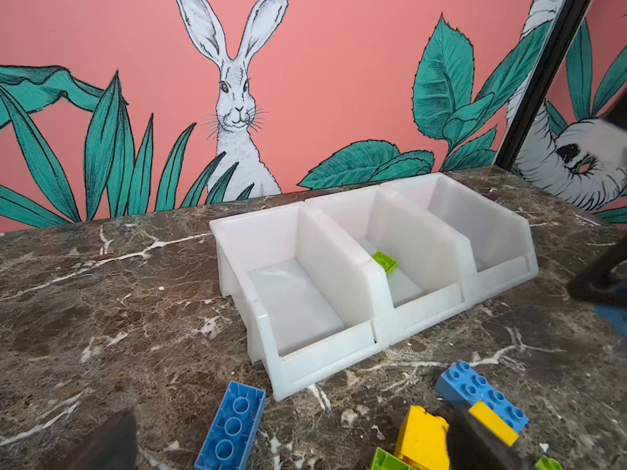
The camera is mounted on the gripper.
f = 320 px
**Robot, how far up or down in your own frame do you need to shift to line up with the blue oblong brick, in cm? No need to be exact. Don't use digits.**
fourteen centimetres down

**From the tips of the fingers, how far forward along the approach axis is the blue oblong brick, in cm? No need to be exact. Don't use digits.**
nine centimetres

**How far to the left or right of where the gripper is pointing is the blue oblong brick, in cm? No need to be exact. Don't use digits.**
four centimetres left

